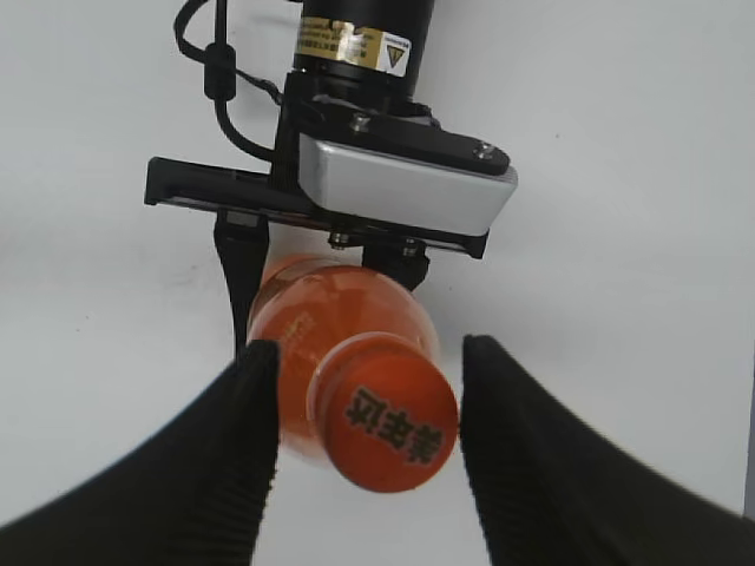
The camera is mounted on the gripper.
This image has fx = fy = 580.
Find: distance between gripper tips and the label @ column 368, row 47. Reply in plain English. The distance from the fingertips to the label @ column 368, row 47 is 8.3 inches.
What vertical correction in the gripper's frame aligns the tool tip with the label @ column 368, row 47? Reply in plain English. In gripper coordinates, the vertical correction needed to align with the label @ column 368, row 47 is 2.0 inches up.
